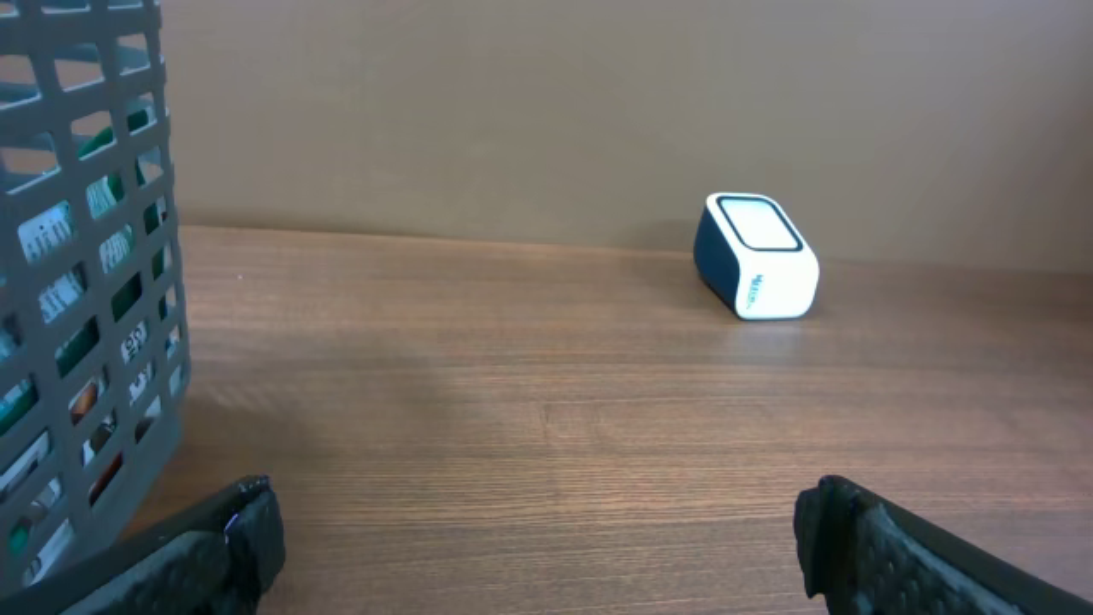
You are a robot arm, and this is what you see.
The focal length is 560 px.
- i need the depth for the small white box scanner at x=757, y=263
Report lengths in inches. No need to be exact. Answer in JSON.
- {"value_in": 20}
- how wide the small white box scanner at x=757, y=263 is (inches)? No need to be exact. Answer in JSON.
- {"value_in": 5}
